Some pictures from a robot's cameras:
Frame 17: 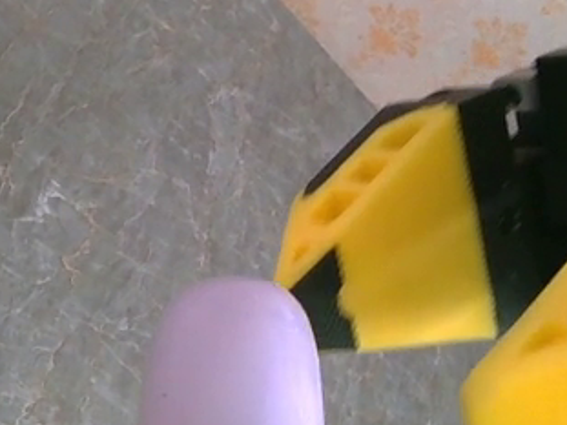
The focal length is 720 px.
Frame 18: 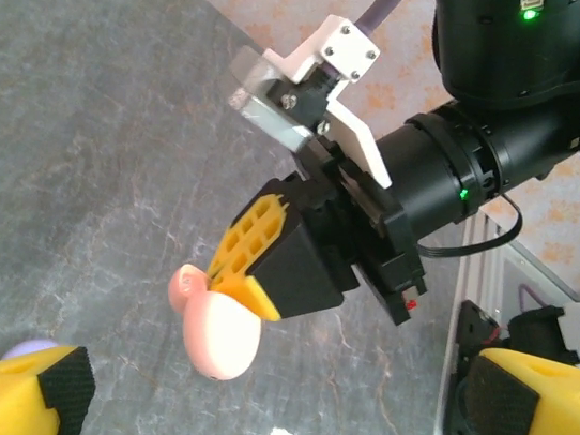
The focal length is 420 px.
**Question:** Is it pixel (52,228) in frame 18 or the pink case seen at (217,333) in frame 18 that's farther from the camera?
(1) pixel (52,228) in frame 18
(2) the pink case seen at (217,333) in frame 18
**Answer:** 1

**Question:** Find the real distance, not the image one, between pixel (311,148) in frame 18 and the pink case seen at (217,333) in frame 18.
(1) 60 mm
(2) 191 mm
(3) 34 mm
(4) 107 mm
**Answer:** 4

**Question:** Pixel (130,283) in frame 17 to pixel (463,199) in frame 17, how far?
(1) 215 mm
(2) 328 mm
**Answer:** 1

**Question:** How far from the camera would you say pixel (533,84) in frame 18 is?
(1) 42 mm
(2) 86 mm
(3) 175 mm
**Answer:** 3

